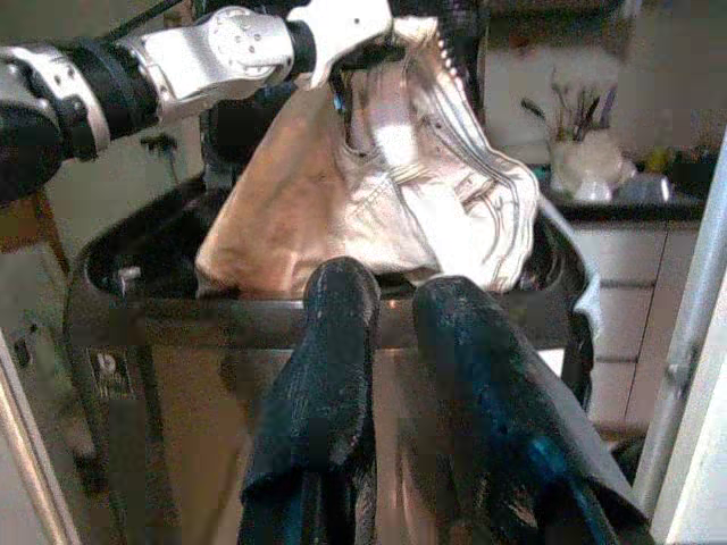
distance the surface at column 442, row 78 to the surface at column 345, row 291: 422 millimeters
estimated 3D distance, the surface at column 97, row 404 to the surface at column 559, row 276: 524 millimeters
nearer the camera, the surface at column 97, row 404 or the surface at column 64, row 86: The surface at column 64, row 86
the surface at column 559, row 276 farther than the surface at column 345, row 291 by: 378 millimeters
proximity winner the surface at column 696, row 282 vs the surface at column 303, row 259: The surface at column 696, row 282
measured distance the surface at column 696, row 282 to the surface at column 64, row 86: 470 millimeters
